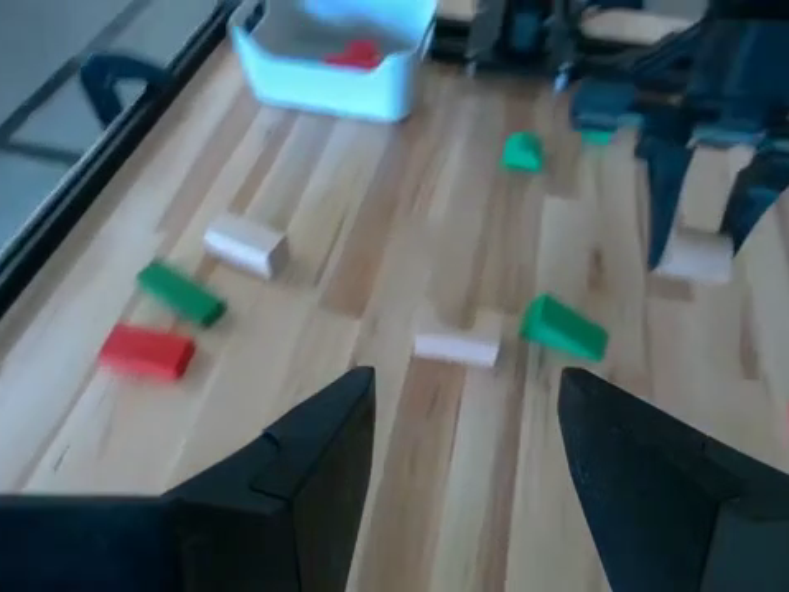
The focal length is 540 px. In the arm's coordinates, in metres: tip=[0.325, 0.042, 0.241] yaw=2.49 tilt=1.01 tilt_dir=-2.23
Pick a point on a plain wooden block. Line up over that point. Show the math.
Plain wooden block: at (242, 239)
Spot straight below the gripper: below the image
Offset right in the image ~ -0.156 m
Offset up in the image ~ 0.252 m
Image right, in the arm's axes = (cos(yaw), sin(yaw)) = (cos(2.49), sin(2.49)) = (-0.795, 0.606)
Image up, in the arm's axes = (-sin(yaw), cos(yaw)) = (-0.606, -0.795)
Move = offset right * image right + offset up * image up = -0.156 * (-0.795, 0.606) + 0.252 * (-0.606, -0.795) = (-0.029, -0.295) m
New position = tip + move = (0.325, 0.042) + (-0.029, -0.295) = (0.296, -0.253) m
Distance to move = sqrt((-0.029)**2 + (-0.295)**2) = 0.296 m
Already lined up (within 0.02 m)? 0.296 >= 0.02, so no
